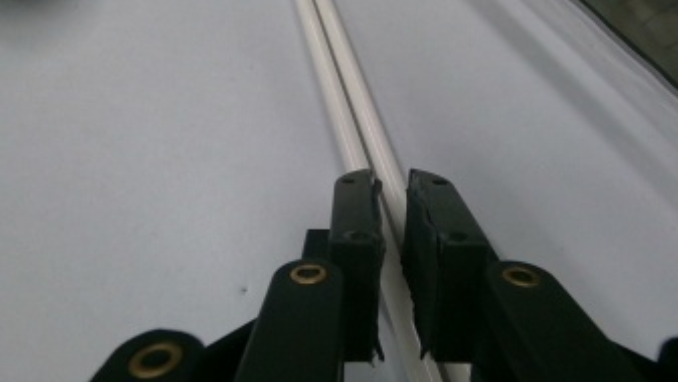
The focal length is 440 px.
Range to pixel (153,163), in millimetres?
That's 126 mm.
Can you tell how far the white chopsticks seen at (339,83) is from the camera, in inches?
Roughly 5.3 in.
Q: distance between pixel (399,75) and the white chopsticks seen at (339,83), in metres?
They're about 0.019 m apart.
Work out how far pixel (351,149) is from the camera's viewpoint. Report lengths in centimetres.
Somewhere near 11.5 cm.
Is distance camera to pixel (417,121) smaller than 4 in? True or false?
False.
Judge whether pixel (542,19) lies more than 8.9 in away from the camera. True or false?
False.
